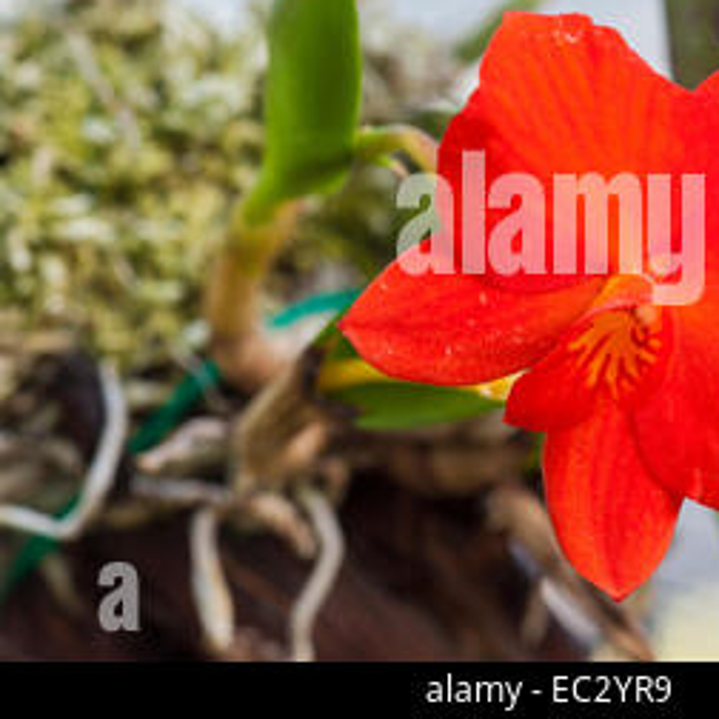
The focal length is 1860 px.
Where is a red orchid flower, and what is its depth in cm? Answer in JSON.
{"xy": [614, 340], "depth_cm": 17.4}
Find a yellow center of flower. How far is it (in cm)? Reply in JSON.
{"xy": [617, 349], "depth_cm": 17.4}
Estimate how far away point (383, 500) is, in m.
0.277
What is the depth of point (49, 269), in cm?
26.0
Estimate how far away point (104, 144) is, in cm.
27.1
